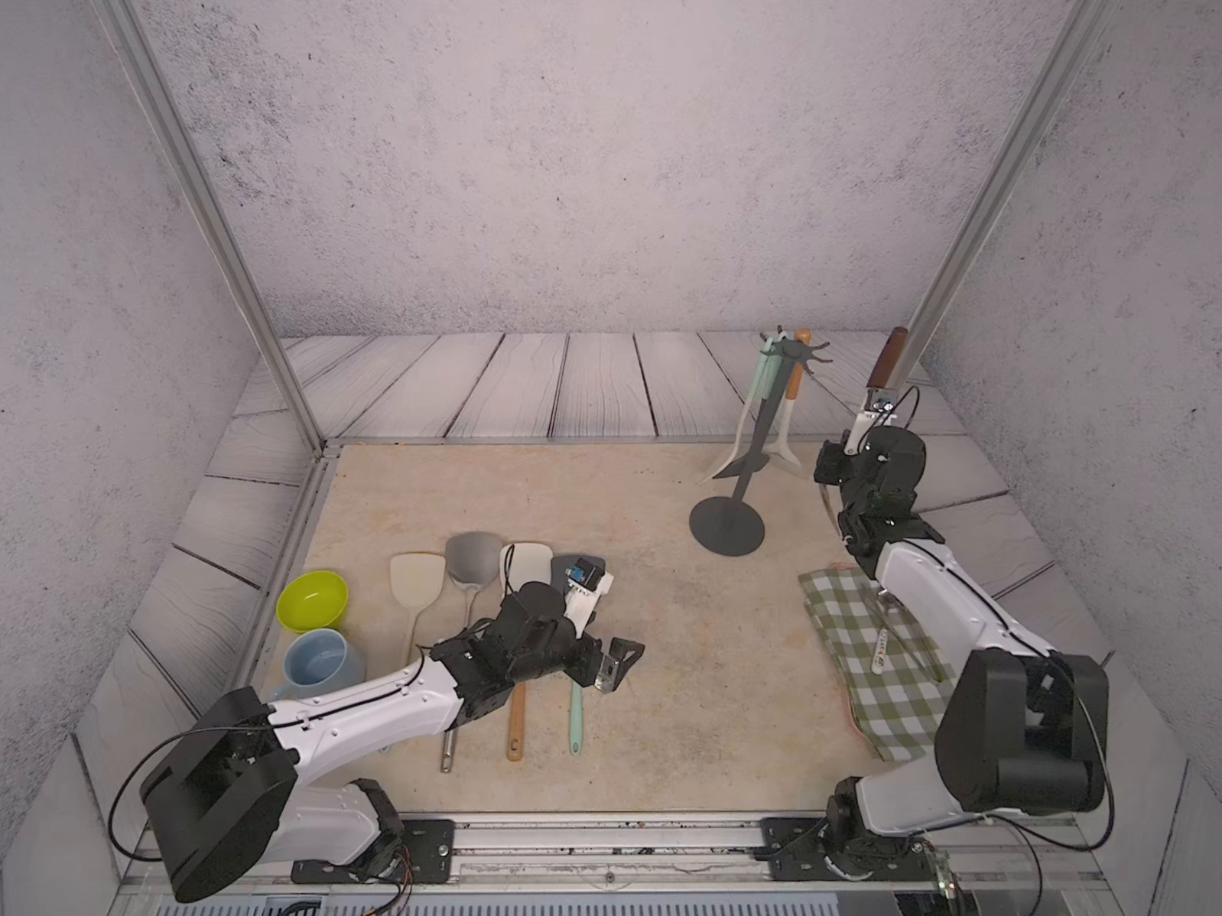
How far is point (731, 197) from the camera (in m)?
0.896
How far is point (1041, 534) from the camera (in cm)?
82.2
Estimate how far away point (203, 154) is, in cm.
84.0
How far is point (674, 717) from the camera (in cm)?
86.3
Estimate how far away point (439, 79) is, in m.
0.778
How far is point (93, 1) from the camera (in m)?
0.691
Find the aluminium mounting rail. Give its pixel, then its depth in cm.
(506, 866), 73.8 cm
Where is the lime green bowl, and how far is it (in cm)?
(313, 599), 97.8 cm
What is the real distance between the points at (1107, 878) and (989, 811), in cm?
50.8
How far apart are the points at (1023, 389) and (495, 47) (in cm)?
88.1
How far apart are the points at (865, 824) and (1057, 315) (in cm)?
70.7
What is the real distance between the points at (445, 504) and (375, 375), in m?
0.294
